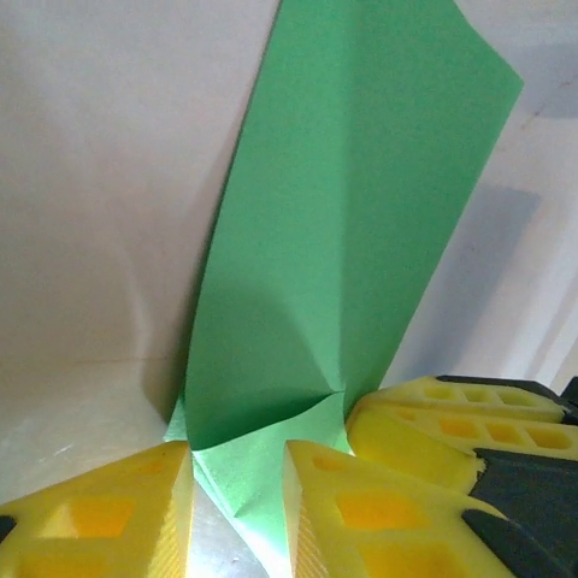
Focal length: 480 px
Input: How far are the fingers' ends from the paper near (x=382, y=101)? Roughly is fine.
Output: 8 cm
